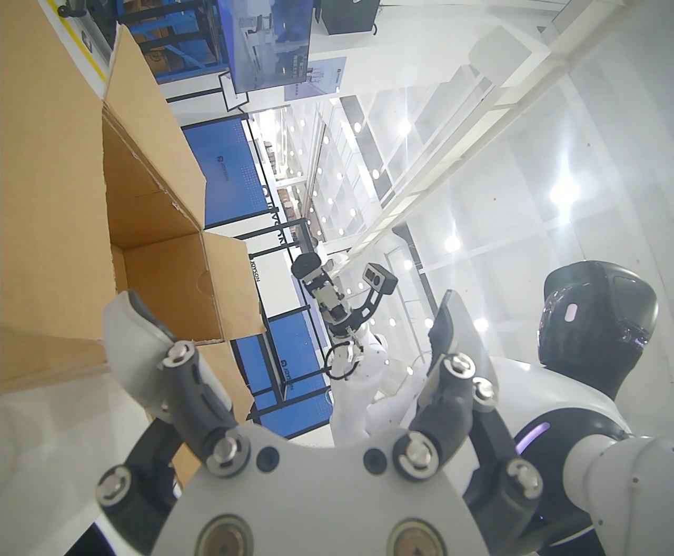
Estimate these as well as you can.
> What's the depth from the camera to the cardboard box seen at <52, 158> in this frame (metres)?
0.13
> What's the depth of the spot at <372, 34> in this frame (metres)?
3.05
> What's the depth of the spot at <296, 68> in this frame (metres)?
2.51
